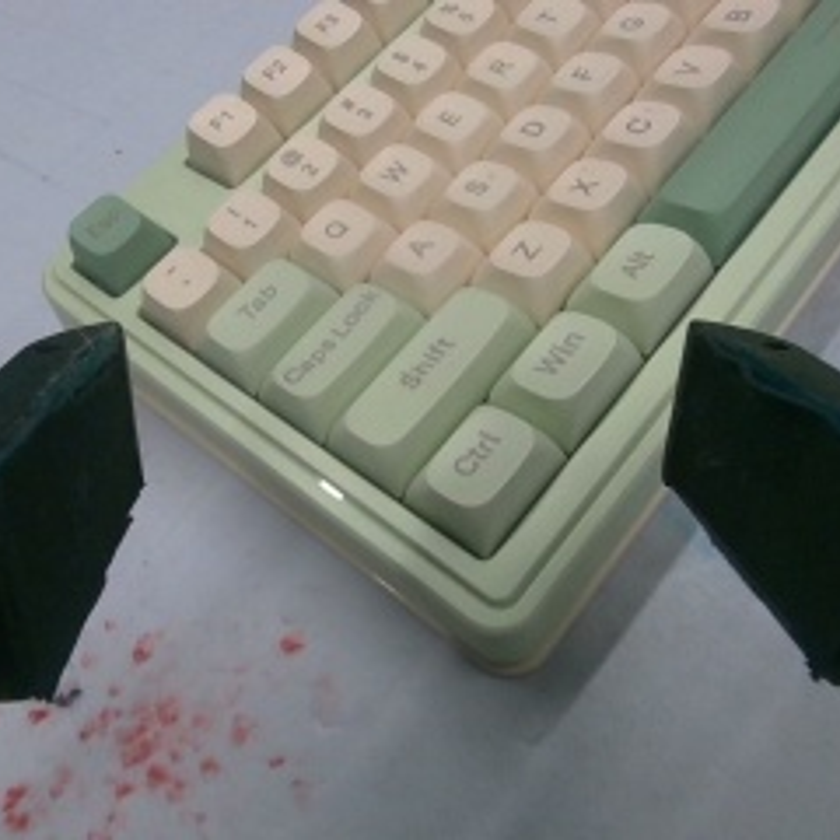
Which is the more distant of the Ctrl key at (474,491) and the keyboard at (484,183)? keyboard
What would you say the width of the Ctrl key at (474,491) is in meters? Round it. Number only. 0.02
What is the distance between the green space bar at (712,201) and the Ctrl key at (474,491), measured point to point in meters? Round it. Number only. 0.07
